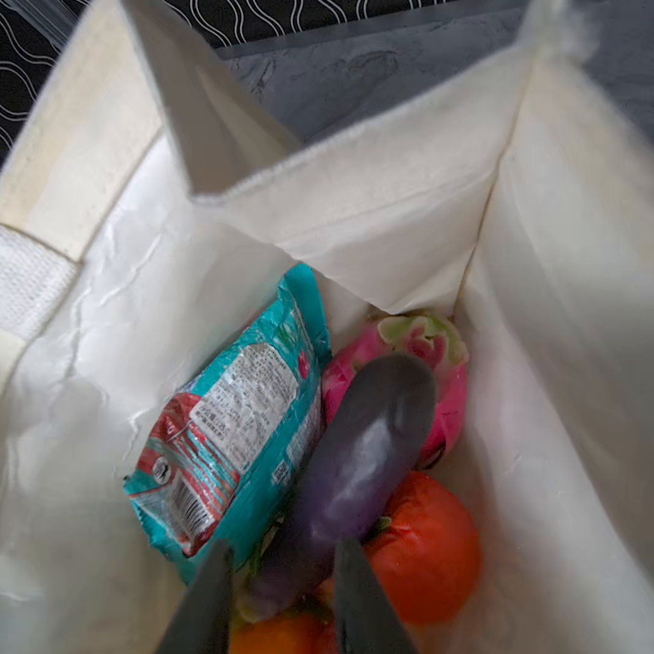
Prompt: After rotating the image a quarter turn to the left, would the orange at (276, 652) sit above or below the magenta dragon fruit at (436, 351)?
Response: Below

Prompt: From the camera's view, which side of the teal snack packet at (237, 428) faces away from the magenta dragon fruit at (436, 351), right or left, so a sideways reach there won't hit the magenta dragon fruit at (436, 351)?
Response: Left

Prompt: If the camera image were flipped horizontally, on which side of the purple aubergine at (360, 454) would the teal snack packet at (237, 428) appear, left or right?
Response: Right

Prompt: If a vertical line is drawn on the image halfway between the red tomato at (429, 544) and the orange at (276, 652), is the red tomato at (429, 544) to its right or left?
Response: Right

